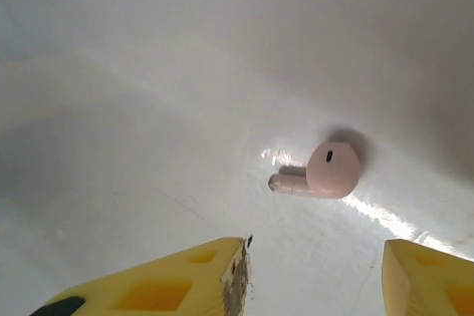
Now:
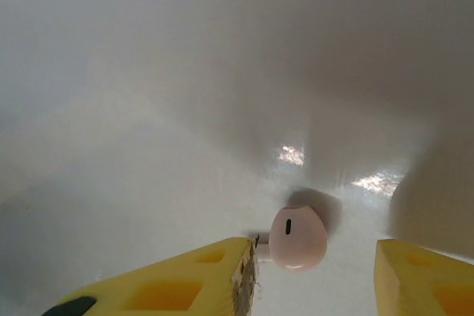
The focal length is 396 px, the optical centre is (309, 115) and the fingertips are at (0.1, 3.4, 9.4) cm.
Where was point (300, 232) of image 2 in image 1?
[338, 162]
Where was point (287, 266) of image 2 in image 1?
[323, 190]
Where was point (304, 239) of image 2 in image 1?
[340, 169]
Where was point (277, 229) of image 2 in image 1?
[318, 157]
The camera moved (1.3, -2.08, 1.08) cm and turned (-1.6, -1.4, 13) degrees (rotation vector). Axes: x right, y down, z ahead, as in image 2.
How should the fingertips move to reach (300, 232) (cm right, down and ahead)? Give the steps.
Same point in image 1: (338, 162)
Lens distortion: small
Corrected for the turn = (338, 162) rotated by (1.6, 1.4, -13) degrees = (356, 142)
Shift in y = 142 - 232 = -90 px
Pixels from centre = 142 - 115 = 27 px
Depth = (focal length · move down - pixels from centre · move ahead) / shift = (396 · (-2.08) - 27 · 1.08) / (-90) = (-823.68 - 29.16) / (-90) = -852.84 / (-90) = 9.5 cm
Right of the camera = (x - centre x) · depth / focal length = (300 - 309) · 9.5 / 396 = -0.2 cm
Down from the camera = (y - centre y) · depth / focal length = (232 - 115) · 9.5 / 396 = 2.8 cm
From the fingertips = (right, down, depth) - fingertips = (-0.2, 2.8, 9.5) - (0.1, 3.4, 9.4) = (-0.3, -0.6, 0.1) cm
Between the fingers? yes
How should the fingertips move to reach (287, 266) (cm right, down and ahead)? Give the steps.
Same point in image 1: (323, 190)
Lens distortion: small
Corrected for the turn = (323, 190) rotated by (1.6, 1.4, -13) degrees = (348, 173)
Shift in y = 173 - 266 = -93 px
Pixels from centre = 173 - 115 = 58 px
Depth = (focal length · move down - pixels from centre · move ahead) / shift = (396 · (-2.08) - 58 · 1.08) / (-93) = (-823.68 - 62.64) / (-93) = -886.32 / (-93) = 9.5 cm
Right of the camera = (x - centre x) · depth / focal length = (287 - 309) · 9.5 / 396 = -0.5 cm
Down from the camera = (y - centre y) · depth / focal length = (266 - 115) · 9.5 / 396 = 3.6 cm
From the fingertips = (right, down, depth) - fingertips = (-0.5, 3.6, 9.5) - (0.1, 3.4, 9.4) = (-0.6, 0.2, 0.1) cm
Between the fingers? yes
